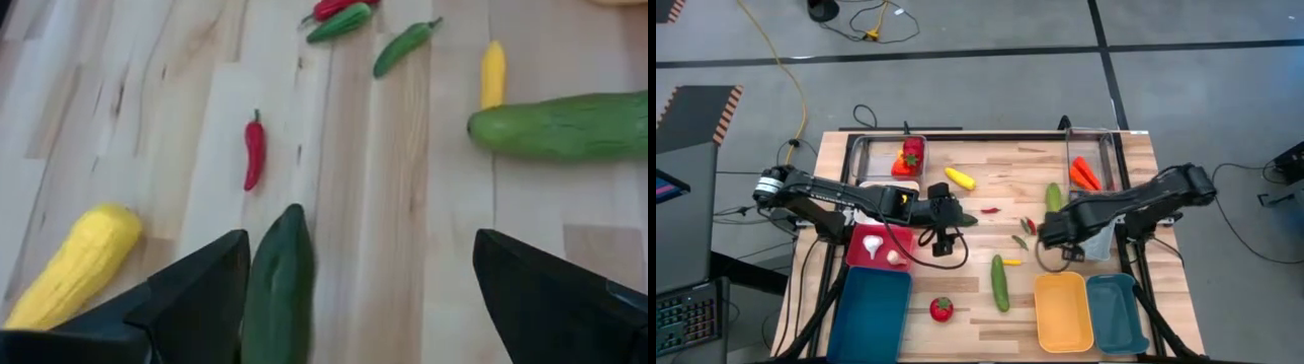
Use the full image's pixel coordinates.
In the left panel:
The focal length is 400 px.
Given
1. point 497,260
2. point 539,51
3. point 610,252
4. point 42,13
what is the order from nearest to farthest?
point 497,260 → point 610,252 → point 539,51 → point 42,13

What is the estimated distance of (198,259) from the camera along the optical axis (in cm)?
8.6

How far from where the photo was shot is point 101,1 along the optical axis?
37.5 cm

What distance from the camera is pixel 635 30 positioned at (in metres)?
0.292

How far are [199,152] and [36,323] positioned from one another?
0.157 meters

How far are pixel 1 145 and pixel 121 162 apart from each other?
11.7 cm

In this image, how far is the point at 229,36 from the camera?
34.2cm

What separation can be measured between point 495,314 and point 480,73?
245mm

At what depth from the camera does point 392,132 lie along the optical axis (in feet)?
0.971

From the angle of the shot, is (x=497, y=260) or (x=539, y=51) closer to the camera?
(x=497, y=260)

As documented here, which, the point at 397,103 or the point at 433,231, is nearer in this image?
the point at 433,231

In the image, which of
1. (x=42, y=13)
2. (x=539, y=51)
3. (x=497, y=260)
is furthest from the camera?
(x=42, y=13)

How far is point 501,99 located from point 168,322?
10.76 inches

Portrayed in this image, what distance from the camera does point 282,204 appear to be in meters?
0.292

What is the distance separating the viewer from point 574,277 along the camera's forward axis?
7.6 cm

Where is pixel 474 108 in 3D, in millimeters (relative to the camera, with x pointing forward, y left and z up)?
(292, -110, 54)

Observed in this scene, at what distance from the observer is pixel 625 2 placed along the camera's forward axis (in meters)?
0.292

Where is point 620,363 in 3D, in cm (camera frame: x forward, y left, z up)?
(6.0, -4.5, -2.7)

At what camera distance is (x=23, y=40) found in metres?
0.374

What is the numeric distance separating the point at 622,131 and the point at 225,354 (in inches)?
10.17

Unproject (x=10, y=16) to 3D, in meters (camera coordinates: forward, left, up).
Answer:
(0.385, 0.303, 0.160)

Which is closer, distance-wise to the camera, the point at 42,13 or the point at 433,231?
the point at 433,231

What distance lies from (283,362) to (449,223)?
13.8 centimetres
